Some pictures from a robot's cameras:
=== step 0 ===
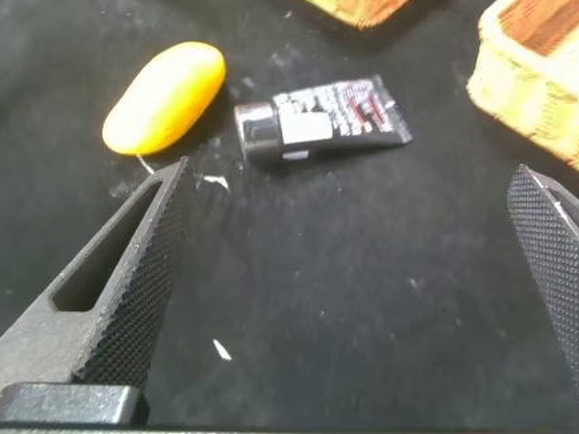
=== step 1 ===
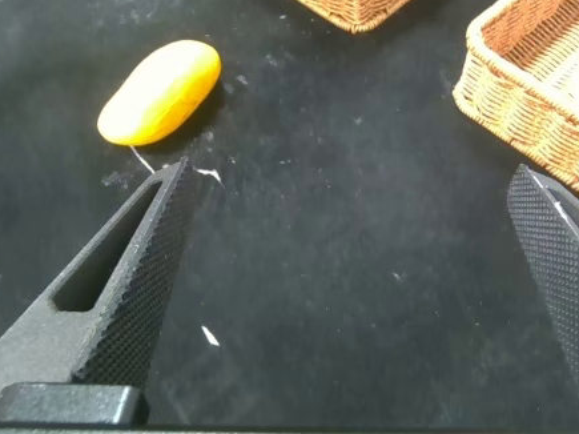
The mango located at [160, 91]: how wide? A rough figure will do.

roughly 61 millimetres

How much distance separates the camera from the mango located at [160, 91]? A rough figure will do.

I'd say 360 millimetres.

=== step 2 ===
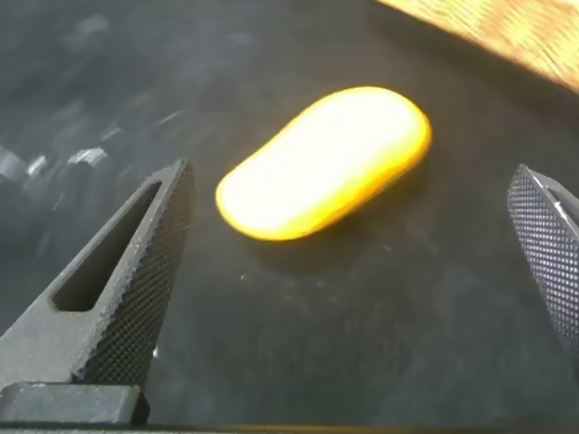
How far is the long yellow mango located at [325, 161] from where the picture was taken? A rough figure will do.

It's 226 millimetres away.

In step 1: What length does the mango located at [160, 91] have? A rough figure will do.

About 119 millimetres, I think.

